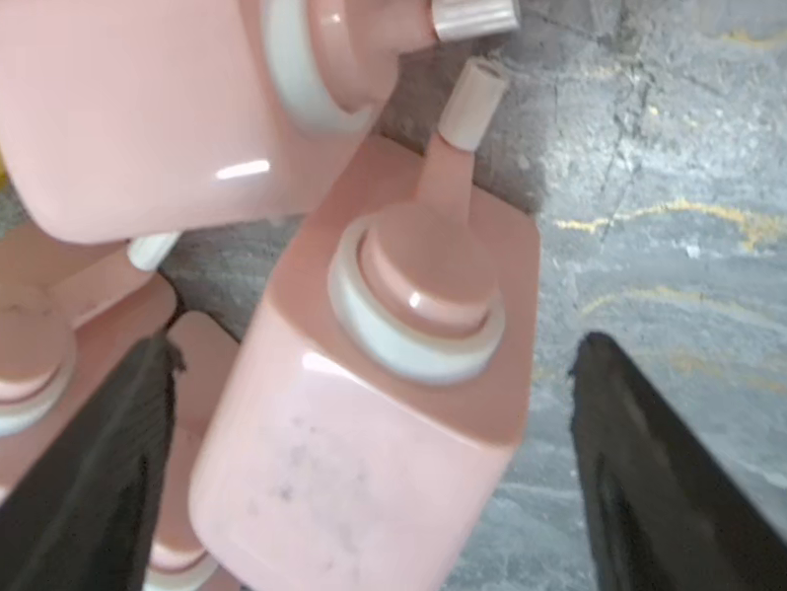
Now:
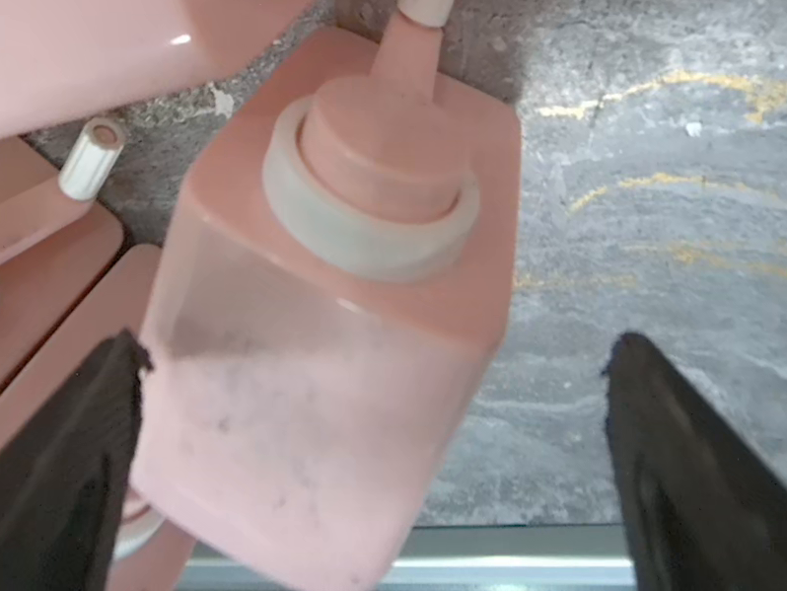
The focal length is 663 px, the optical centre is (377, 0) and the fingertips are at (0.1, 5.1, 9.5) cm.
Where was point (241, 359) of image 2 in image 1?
[304, 441]
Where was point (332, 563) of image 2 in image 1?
out of view
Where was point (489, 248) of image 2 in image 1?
[514, 357]
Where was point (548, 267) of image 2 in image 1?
[560, 363]
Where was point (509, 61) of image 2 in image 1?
[531, 178]
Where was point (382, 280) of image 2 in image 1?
[424, 384]
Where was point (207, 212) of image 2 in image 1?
[285, 318]
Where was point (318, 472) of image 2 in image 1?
[362, 542]
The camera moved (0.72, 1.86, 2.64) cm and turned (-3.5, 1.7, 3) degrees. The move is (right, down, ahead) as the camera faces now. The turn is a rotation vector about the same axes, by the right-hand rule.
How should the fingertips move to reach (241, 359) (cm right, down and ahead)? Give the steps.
Same point in image 1: (304, 441)
Lens distortion: small
With the camera's turn undone = (304, 441) rotated by (3.5, -1.7, -3) degrees = (309, 390)
Shift in x = 309 - 241 = 68 px
Pixels from centre = 309 - 377 = -68 px
Depth = (focal length * move right - pixels from centre * move ahead) / shift = (663 * 0.72 - (-68) * 2.64) / 68 = (477.36 - (-179.52)) / 68 = 656.88 / 68 = 9.7 cm
Right of the camera ≈ -2.0 cm
Down from the camera ≈ 4.9 cm
Offset = (right, down, depth) - fingertips = (-2.0, 4.9, 9.7) - (0.1, 5.1, 9.5) = (-2.1, -0.2, 0.2) cm
Between the fingers? maybe
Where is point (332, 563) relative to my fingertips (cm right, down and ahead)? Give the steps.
Same point in image 1: out of view, so can't triangulate
Estimated depth ≈ 10.6 cm
Right of the camera ≈ -0.7 cm
Down from the camera ≈ 8.4 cm
Offset = (right, down, depth) - fingertips = (-0.7, 8.4, 10.6) - (0.1, 5.1, 9.5) = (-0.8, 3.3, 1.1) cm
Between the fingers? no
